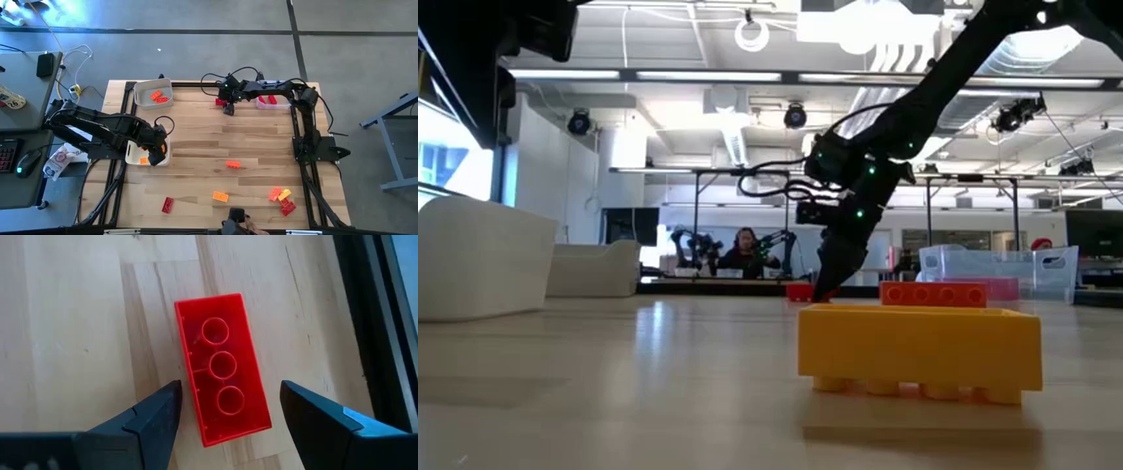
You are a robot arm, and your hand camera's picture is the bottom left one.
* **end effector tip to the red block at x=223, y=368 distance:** 1.9cm
